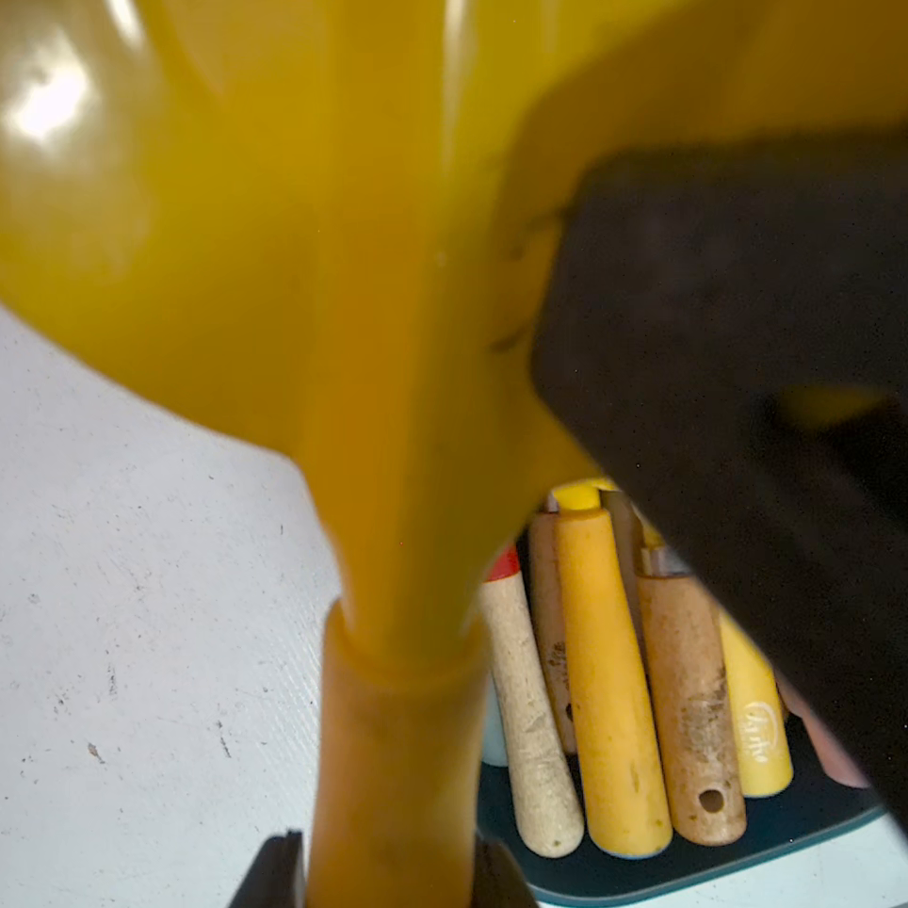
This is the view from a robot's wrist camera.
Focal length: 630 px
Operator: How long would the handle located at <684, 647> be if I held it up to a ruler?
Robot: About 7.8 cm.
